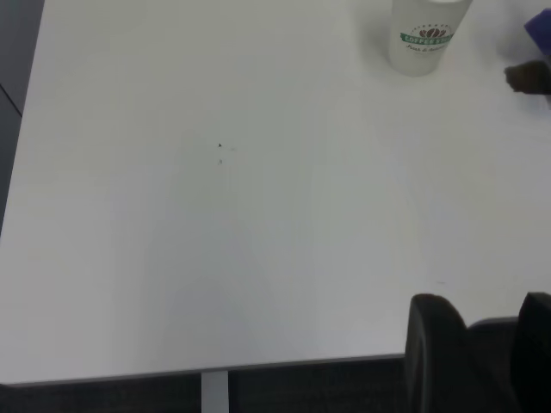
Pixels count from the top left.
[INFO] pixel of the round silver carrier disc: Not in the image.
[INFO] the cup camera depth (centimetres): 55.8
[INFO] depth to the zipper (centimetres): Not in view.
